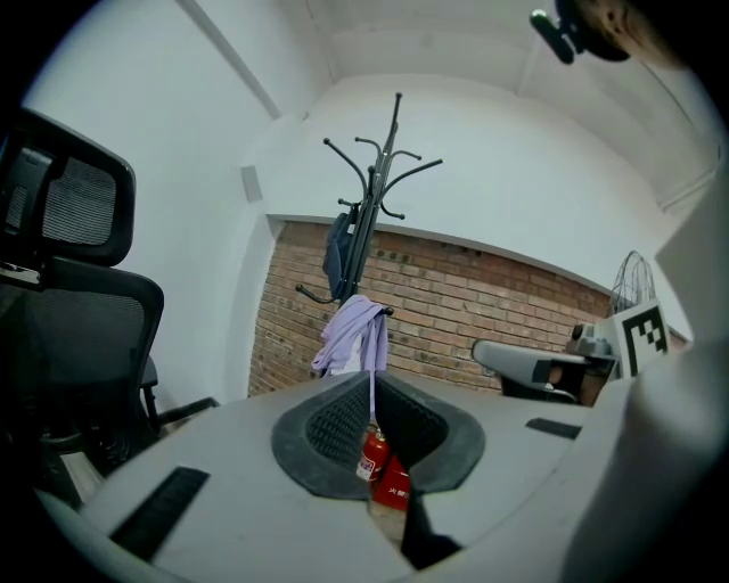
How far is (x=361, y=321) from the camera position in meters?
0.390

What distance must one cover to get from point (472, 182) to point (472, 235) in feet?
0.954

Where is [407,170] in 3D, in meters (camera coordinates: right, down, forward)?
(0.206, -0.611, 0.762)

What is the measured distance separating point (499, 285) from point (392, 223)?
621 mm

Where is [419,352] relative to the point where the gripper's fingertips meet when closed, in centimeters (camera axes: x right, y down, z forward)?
(25.2, 25.5, 68.4)

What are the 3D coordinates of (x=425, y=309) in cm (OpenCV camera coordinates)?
(28.8, 9.6, 81.4)

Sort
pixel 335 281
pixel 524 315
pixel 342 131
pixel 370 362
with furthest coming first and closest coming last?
1. pixel 342 131
2. pixel 524 315
3. pixel 335 281
4. pixel 370 362

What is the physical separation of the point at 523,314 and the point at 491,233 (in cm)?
45.5

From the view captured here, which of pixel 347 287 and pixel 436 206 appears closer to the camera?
pixel 347 287

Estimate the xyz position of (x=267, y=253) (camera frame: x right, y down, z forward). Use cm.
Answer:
(-65.1, -23.7, 102.0)

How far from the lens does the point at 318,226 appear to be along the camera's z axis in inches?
39.36

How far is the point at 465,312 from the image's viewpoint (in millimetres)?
769

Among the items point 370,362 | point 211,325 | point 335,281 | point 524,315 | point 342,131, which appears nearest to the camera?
point 370,362

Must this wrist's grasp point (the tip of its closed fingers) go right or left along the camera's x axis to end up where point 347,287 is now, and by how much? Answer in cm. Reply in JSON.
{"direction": "left", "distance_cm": 5.9}

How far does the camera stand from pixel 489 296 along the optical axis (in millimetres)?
751

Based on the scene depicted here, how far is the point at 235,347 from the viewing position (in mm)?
899

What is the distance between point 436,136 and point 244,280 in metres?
1.415

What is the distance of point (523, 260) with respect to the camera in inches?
25.79

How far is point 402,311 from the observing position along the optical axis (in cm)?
83.7

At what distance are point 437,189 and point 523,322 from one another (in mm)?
798

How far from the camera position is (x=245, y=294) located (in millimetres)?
927

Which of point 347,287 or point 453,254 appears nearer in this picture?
point 347,287

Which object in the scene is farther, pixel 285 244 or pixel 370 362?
pixel 285 244

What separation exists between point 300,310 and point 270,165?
3.050 ft

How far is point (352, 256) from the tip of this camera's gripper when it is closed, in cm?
38.9

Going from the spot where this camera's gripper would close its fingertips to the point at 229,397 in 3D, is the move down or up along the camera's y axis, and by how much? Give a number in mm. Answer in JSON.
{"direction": "down", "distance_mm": 681}

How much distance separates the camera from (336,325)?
39.5 cm
